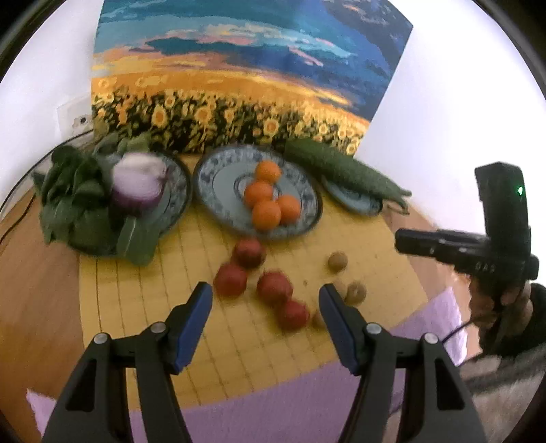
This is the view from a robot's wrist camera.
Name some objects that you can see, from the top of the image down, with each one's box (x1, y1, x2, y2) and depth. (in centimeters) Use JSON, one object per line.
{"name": "long green cucumber", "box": [284, 138, 412, 212], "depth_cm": 30.8}
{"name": "blue patterned plate", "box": [193, 145, 322, 240], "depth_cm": 26.9}
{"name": "blue patterned plate", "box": [69, 151, 192, 256], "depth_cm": 22.3}
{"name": "orange fruit", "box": [255, 161, 282, 184], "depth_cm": 26.2}
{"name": "blue patterned plate", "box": [321, 176, 383, 216], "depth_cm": 35.1}
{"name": "orange fruit", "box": [244, 181, 273, 208], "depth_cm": 23.0}
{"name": "yellow placemat", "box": [80, 193, 427, 407], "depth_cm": 16.3}
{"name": "orange fruit", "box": [276, 194, 301, 225], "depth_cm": 23.5}
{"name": "orange fruit", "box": [252, 200, 281, 231], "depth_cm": 21.7}
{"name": "green leafy vegetable", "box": [116, 217, 160, 266], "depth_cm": 15.3}
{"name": "small brown round fruit", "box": [232, 238, 266, 269], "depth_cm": 19.3}
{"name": "small brown round fruit", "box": [328, 251, 348, 273], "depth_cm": 23.5}
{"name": "small brown round fruit", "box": [213, 263, 247, 298], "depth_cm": 17.3}
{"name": "small brown round fruit", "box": [257, 271, 293, 305], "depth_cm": 18.1}
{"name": "small brown round fruit", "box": [345, 281, 367, 305], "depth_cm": 21.1}
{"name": "small brown round fruit", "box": [276, 300, 310, 331], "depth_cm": 17.0}

